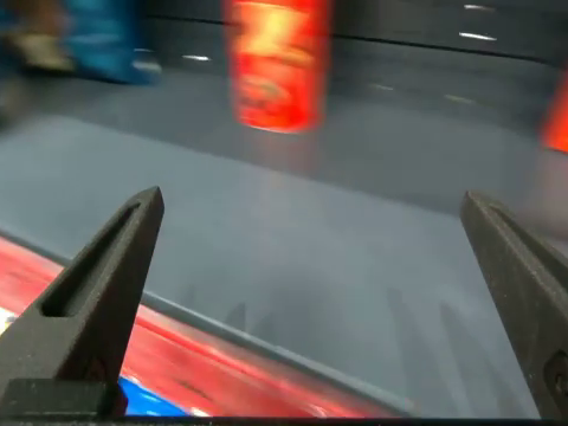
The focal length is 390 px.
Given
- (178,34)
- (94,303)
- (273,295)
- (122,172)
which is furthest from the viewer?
(178,34)

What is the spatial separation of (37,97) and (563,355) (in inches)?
16.96

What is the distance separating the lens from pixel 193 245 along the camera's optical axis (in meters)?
0.233

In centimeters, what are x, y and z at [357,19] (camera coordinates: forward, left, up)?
(38.1, -7.4, 19.2)

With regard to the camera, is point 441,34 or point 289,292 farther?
point 441,34

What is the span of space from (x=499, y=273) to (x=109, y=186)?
25.4cm

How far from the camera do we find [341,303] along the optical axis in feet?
0.656

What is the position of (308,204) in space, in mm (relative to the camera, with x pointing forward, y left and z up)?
(253, -16, 6)

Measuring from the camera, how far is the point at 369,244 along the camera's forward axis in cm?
22.7

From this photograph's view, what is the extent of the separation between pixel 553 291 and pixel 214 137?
10.47 inches

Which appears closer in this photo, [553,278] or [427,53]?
[553,278]

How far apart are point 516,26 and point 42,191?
0.410 m

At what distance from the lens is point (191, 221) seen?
0.248m

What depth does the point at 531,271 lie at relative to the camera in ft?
0.288

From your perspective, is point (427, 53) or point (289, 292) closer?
point (289, 292)

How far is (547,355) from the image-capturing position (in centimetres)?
8.3

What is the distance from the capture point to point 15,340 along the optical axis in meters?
0.068

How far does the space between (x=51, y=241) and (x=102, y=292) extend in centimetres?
18.8

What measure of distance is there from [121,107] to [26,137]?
80 millimetres

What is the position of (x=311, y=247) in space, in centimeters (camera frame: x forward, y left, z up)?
(22.8, -1.7, -2.1)

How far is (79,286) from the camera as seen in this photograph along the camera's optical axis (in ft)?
0.274

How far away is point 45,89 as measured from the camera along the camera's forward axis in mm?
376

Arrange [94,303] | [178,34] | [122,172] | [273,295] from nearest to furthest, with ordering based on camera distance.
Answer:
[94,303] → [273,295] → [122,172] → [178,34]
